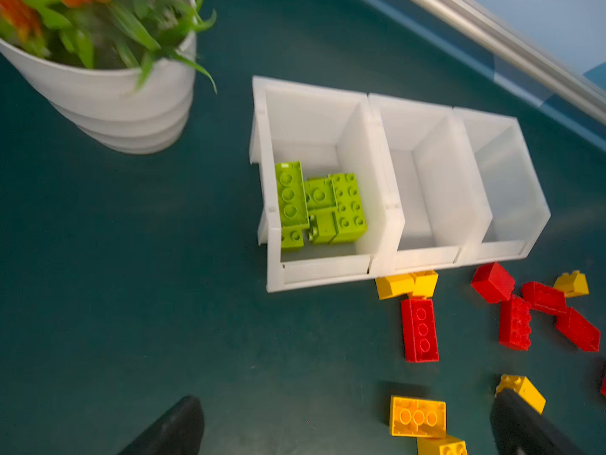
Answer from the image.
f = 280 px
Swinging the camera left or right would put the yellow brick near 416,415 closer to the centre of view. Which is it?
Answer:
right
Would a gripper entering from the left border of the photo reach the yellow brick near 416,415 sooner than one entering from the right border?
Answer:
no
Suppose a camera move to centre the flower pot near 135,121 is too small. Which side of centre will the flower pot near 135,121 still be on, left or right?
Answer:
left
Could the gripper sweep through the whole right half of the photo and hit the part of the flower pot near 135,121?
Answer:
no
